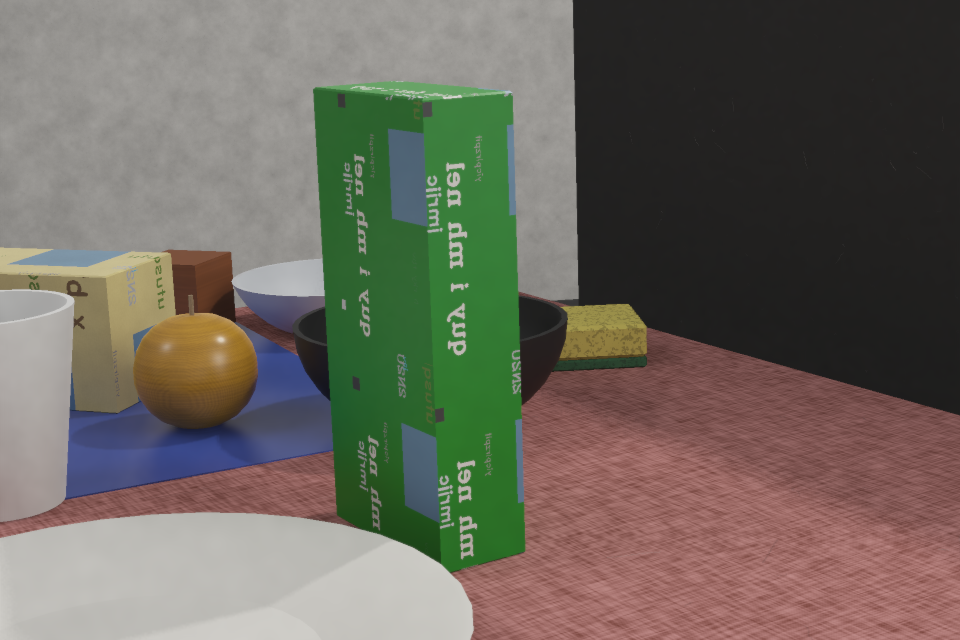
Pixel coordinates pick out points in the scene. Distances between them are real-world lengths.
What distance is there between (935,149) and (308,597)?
1.719ft

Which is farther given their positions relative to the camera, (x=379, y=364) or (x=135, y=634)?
(x=379, y=364)

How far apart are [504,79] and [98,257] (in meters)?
3.371

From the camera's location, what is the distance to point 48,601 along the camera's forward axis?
0.573m

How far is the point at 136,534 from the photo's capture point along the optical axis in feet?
2.003

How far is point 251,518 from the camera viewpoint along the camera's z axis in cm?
61.7

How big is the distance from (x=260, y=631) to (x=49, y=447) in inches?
7.04

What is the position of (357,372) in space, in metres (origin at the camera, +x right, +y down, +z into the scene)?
(-0.049, 0.021, 0.632)

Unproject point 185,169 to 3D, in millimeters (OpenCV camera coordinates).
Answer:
(-763, -390, 4100)

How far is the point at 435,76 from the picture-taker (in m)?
4.146

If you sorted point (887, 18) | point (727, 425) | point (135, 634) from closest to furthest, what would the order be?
point (135, 634) < point (727, 425) < point (887, 18)

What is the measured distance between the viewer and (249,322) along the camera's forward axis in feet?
3.405

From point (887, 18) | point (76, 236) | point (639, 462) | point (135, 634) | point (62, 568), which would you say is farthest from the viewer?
point (76, 236)

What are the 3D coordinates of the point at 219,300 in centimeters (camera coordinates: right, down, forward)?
(-16.7, -1.3, 101.6)

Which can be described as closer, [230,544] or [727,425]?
[230,544]

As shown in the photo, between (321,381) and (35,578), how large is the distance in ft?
0.682

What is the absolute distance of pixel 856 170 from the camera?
0.979 metres

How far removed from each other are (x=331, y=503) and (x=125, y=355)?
204mm

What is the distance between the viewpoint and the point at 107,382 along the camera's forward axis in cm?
82.8

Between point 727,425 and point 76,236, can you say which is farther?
point 76,236

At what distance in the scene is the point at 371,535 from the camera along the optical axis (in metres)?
0.593

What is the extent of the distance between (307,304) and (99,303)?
16.0 cm

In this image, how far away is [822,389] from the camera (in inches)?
32.89
